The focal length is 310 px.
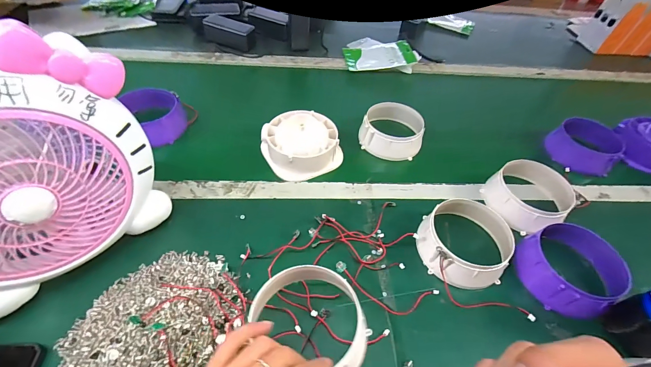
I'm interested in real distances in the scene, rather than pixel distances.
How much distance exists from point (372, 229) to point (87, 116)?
0.383m

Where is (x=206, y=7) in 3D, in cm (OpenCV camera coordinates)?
(-32.3, -47.8, 84.4)

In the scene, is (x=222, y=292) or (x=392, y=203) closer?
(x=222, y=292)

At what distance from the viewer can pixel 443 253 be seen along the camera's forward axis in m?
0.413

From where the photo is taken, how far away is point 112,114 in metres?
0.344

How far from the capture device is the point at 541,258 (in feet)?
1.390

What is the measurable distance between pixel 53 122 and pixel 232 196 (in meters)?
0.246

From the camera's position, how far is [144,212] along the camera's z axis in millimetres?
425

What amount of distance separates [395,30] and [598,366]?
98.6 centimetres

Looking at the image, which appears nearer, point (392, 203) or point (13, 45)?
point (13, 45)

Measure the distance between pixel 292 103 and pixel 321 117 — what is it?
368mm

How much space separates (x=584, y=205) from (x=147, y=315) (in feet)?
2.331

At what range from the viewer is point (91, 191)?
1.144 feet

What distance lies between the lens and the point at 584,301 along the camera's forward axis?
0.402 m

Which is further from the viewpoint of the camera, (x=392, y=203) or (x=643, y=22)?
(x=643, y=22)

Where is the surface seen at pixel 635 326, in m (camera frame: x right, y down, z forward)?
(0.387, 0.178, 0.389)

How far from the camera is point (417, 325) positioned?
387mm

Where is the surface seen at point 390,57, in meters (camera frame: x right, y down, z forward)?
(0.170, -0.328, 0.813)

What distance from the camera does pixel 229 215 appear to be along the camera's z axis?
0.482 metres

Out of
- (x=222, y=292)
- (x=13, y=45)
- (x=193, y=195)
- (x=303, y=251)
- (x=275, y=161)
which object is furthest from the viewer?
(x=275, y=161)

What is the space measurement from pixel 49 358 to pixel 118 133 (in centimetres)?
25.4

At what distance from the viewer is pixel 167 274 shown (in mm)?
402

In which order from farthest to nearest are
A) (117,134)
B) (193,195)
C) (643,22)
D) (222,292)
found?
1. (643,22)
2. (193,195)
3. (222,292)
4. (117,134)
